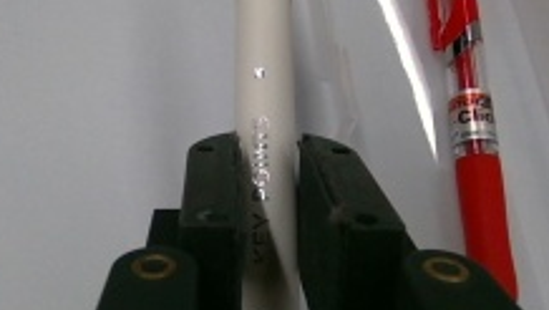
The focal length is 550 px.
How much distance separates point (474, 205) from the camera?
153 mm

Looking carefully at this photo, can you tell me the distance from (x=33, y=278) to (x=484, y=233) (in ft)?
0.395

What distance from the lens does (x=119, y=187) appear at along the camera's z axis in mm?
154

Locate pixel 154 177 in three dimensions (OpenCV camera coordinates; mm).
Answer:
(-35, 7, 156)

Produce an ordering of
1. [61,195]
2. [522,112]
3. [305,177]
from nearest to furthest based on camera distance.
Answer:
[305,177]
[61,195]
[522,112]

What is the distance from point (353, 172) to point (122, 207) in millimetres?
88

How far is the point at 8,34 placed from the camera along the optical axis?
16.6cm

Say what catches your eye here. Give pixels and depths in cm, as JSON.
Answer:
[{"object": "red pen", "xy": [464, 76], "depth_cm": 16.5}, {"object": "white pen", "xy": [260, 49], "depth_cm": 9.6}]

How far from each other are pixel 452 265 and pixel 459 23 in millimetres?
118

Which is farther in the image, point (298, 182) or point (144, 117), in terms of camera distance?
point (144, 117)

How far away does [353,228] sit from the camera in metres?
0.069

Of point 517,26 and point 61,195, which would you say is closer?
point 61,195

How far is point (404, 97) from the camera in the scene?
0.173 metres

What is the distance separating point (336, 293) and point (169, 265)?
2.1cm

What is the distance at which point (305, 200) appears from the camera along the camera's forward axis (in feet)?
0.290

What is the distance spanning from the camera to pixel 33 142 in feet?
0.510

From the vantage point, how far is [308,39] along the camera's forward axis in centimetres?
17.7

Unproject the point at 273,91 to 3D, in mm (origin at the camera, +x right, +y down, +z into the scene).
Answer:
(0, -11, 95)
